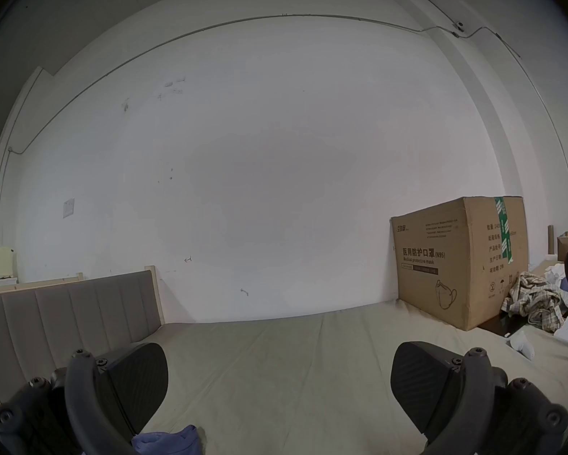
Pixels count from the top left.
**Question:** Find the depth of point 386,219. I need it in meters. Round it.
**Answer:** 1.15 meters

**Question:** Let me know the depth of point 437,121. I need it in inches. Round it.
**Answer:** 47 inches

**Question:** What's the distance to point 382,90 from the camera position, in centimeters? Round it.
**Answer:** 122 centimeters

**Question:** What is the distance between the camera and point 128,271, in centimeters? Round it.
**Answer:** 116 centimeters

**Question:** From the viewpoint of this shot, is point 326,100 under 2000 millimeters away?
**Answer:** yes

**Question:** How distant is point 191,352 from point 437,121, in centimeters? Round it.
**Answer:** 216 centimeters

